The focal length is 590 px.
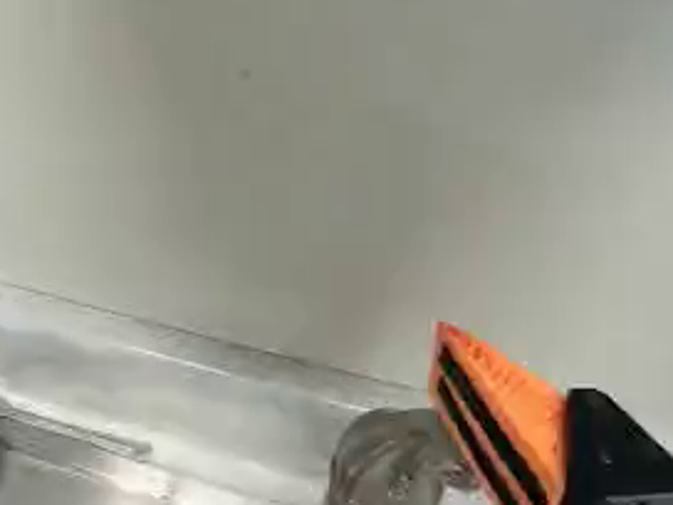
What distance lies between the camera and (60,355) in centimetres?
40.6

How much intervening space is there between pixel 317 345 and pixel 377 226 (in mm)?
110

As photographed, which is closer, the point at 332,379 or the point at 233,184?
the point at 233,184

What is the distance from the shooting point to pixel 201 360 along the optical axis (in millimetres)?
403

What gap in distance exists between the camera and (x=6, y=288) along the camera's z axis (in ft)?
1.31

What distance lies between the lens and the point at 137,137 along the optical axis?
303 mm

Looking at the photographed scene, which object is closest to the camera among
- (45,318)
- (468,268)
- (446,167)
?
(446,167)

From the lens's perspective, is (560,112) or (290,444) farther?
(290,444)

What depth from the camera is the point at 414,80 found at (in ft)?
0.90

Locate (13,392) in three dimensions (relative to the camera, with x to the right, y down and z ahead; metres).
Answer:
(-0.254, 0.113, 0.433)

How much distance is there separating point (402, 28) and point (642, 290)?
0.19 meters

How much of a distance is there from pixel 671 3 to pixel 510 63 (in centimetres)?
5.6

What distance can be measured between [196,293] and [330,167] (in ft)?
0.45

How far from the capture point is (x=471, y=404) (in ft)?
0.56

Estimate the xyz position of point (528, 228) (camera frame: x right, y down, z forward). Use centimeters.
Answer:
(9.1, -1.3, 32.4)

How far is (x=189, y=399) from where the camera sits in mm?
420

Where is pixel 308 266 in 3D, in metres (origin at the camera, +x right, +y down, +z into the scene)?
(-0.019, 0.008, 0.357)

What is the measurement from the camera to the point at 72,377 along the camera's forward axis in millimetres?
419

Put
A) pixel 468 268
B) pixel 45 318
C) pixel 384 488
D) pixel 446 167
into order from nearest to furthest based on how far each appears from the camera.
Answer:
pixel 384 488, pixel 446 167, pixel 468 268, pixel 45 318

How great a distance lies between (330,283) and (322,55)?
14.4 cm

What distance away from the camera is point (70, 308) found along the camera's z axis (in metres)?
0.40

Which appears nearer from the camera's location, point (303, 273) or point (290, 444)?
point (303, 273)

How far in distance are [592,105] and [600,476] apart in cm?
18.8
